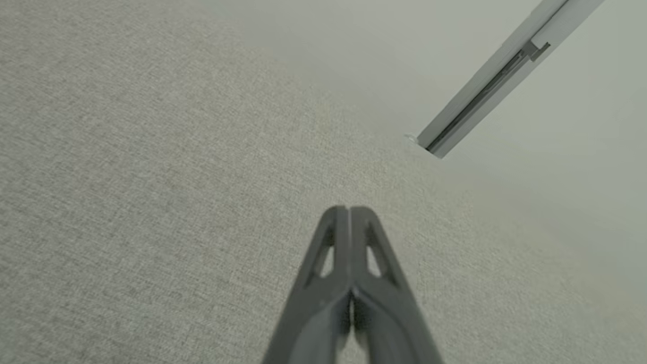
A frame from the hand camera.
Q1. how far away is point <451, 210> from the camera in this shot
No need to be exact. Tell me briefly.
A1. Roughly 0.39 m.

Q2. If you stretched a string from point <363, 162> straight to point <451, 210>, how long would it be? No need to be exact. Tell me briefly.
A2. ~0.10 m

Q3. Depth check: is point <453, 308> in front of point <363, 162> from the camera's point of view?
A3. yes

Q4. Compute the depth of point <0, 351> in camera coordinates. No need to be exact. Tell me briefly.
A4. Roughly 0.15 m.

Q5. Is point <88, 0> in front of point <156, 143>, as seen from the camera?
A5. no

